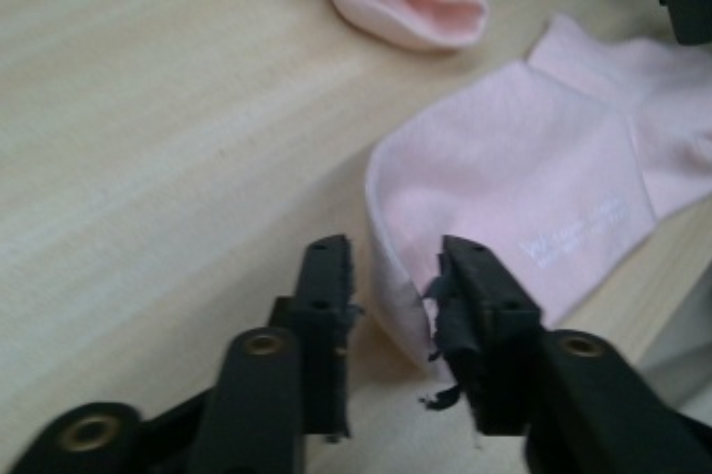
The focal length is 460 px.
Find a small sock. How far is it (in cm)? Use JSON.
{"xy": [425, 26], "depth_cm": 15.9}
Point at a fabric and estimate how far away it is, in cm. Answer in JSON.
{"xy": [542, 166], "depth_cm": 15.3}
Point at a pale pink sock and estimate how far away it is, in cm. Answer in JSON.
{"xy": [505, 173], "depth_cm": 14.6}
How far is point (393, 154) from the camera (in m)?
0.117
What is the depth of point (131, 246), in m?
0.121
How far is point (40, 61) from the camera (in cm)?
13.3
